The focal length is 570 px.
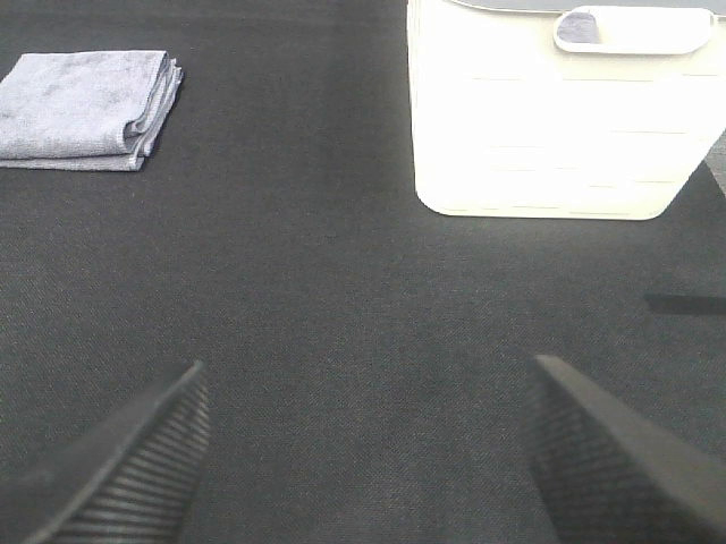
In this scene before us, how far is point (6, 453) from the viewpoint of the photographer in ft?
1.117

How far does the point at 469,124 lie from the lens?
0.382 m

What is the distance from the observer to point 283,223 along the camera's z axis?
46.7 cm

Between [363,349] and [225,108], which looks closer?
[363,349]

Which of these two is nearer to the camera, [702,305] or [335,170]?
[702,305]

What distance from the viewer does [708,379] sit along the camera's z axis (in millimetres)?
373

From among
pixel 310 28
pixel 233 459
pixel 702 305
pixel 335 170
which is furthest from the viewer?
pixel 310 28

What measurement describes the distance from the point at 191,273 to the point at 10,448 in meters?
0.157

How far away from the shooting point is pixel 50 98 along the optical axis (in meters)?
0.542

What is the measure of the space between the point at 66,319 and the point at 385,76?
0.391 meters

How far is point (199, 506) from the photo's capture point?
1.052 ft

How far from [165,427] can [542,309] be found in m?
0.353

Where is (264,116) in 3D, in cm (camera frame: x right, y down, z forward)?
(-9.8, -13.5, 56.4)

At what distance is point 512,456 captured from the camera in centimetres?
34.0

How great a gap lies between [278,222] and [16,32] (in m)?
0.445

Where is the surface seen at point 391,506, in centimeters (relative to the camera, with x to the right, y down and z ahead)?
(1.6, 14.3, 32.1)

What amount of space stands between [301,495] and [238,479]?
38 millimetres

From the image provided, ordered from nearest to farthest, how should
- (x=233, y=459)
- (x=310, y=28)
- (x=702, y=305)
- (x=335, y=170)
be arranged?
(x=233, y=459) → (x=702, y=305) → (x=335, y=170) → (x=310, y=28)

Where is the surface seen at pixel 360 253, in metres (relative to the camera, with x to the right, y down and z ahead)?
(-0.002, 0.001, 0.447)

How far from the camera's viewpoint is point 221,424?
1.158 feet

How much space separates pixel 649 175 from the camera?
16.33 inches

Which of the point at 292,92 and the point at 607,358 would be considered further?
the point at 292,92

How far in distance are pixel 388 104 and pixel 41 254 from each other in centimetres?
34.1
